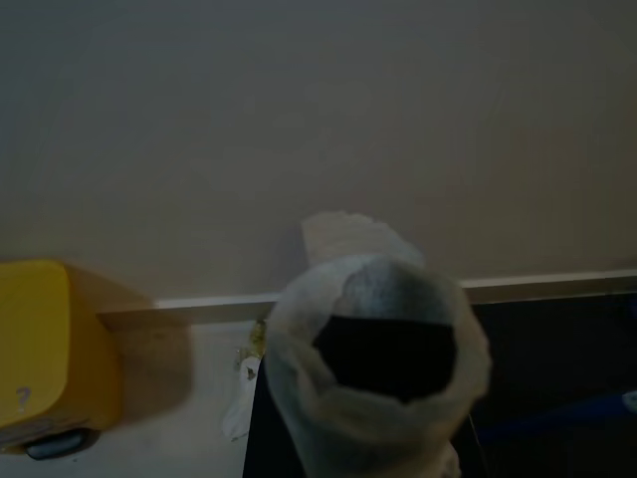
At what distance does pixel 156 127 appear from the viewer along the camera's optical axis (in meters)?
0.40

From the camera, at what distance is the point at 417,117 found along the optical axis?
42.6 cm

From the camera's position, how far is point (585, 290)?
0.88m

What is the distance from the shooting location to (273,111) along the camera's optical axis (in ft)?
1.31

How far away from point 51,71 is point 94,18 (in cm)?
6.8

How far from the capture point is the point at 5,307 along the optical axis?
1.787ft

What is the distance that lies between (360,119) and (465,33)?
12.1cm

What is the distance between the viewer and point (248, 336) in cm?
79.7

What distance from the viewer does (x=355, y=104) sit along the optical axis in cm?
40.2

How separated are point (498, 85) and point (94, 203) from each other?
1.551ft

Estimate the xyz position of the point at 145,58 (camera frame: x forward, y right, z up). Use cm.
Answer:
(34.3, -15.0, 15.3)

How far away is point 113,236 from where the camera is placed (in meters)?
0.54

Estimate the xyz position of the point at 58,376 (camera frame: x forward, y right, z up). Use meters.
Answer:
(0.508, -0.332, -0.175)

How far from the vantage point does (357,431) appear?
88mm

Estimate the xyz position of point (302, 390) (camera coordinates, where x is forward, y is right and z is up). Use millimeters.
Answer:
(85, -4, -32)

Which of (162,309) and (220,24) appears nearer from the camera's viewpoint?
(220,24)

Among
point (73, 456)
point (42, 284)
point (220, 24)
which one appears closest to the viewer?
point (220, 24)

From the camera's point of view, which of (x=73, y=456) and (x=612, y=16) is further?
(x=73, y=456)

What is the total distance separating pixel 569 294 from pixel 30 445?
41.08 inches

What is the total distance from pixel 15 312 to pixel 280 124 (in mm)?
447

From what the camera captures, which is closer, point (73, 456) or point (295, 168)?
point (295, 168)

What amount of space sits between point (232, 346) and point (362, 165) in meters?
0.48

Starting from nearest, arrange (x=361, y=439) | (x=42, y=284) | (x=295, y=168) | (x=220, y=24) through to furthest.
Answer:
(x=361, y=439) < (x=220, y=24) < (x=295, y=168) < (x=42, y=284)
